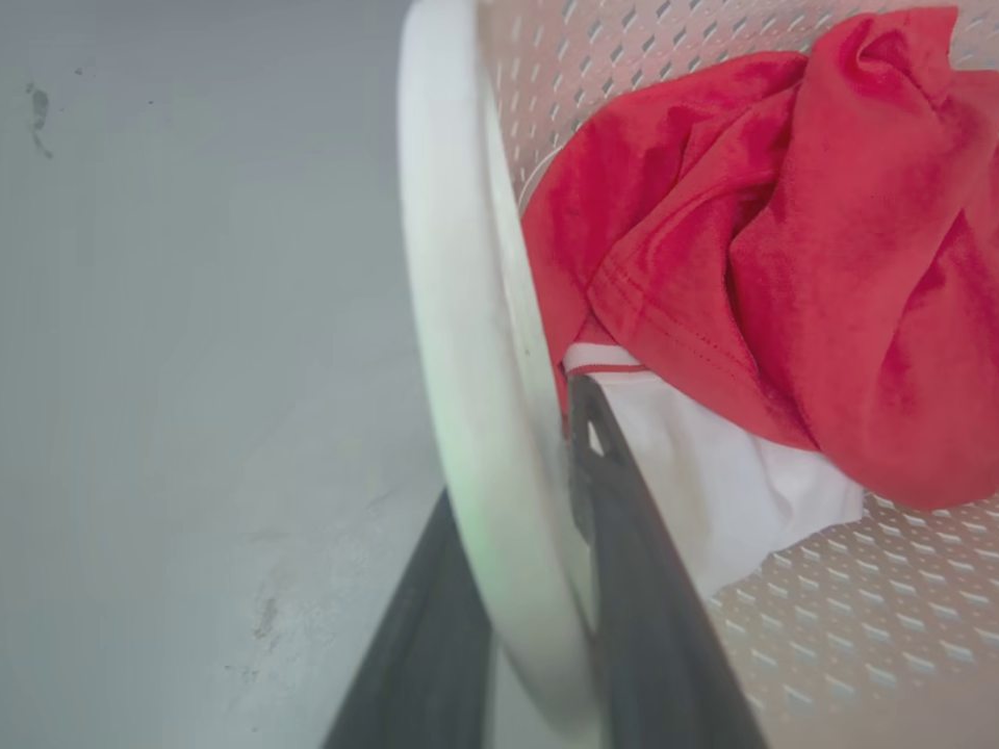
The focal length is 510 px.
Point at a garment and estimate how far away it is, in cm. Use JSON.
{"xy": [786, 237], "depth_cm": 16.3}
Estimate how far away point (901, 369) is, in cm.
17.2
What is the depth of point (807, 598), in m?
0.18
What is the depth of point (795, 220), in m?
0.16
